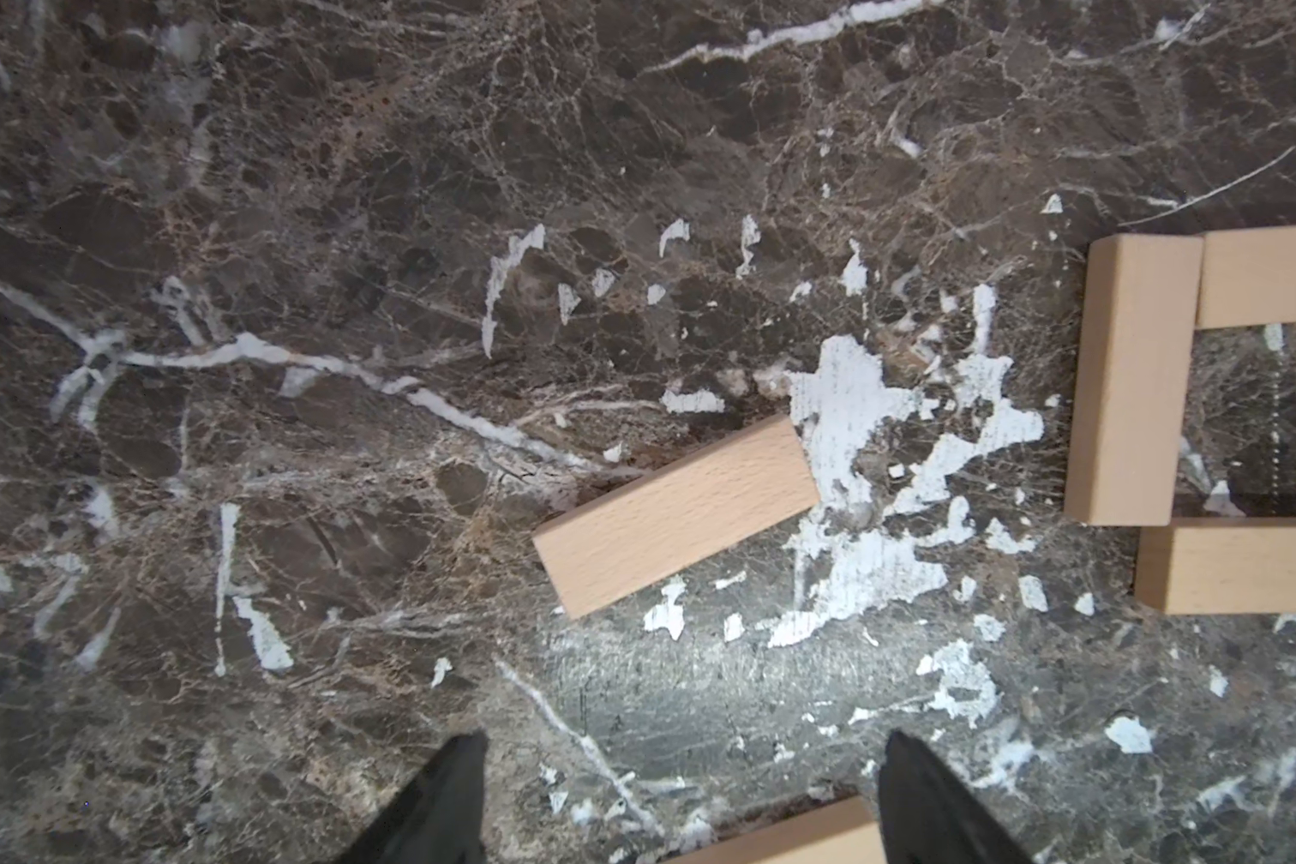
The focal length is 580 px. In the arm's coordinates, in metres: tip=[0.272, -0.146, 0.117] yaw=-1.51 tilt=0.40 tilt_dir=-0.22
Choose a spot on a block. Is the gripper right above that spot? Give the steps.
Block: at (733, 489)
Spot straight below the gripper: (652, 586)
Error right in the picture: about 0.026 m
Error up in the picture: about 0.028 m
Picture right, in the arm's axes = (cos(yaw), sin(yaw)) = (cos(-1.51), sin(-1.51)) = (0.061, -0.998)
Picture up, in the arm's axes = (-sin(yaw), cos(yaw)) = (0.998, 0.061)
Move = error right * picture right + error up * picture up = 0.026 * (0.061, -0.998) + 0.028 * (0.998, 0.061) = (0.030, -0.024) m
New position = tip + move = (0.272, -0.146) + (0.030, -0.024) = (0.302, -0.170) m
Distance to move = sqrt(0.030^2 + (-0.024)^2) = 0.038 m
Lined up (within 0.02 m)? 0.038 >= 0.02, so no
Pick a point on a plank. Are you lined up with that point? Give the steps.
Plank: at (1213, 567)
Spot straight below the gripper: (652, 586)
Error right in the picture: about 0.194 m
Error up in the picture: about 0.000 m
Picture right, in the arm's axes = (cos(yaw), sin(yaw)) = (cos(-1.51), sin(-1.51)) = (0.061, -0.998)
Picture up, in the arm's axes = (-sin(yaw), cos(yaw)) = (0.998, 0.061)
Move = error right * picture right + error up * picture up = 0.194 * (0.061, -0.998) + 0.000 * (0.998, 0.061) = (0.012, -0.194) m
New position = tip + move = (0.272, -0.146) + (0.012, -0.194) = (0.284, -0.340) m
Distance to move = sqrt(0.012^2 + (-0.194)^2) = 0.194 m
Lined up (within 0.02 m)? 0.194 >= 0.02, so no
